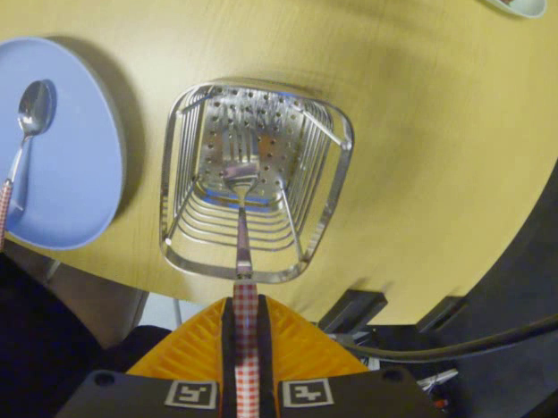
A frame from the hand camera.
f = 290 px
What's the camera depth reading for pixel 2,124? 6.6 in.
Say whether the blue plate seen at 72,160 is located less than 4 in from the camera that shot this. No.
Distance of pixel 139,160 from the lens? 8.4 in.
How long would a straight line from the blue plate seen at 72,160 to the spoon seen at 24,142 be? 2.3 in.
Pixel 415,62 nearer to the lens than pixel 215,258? Yes.
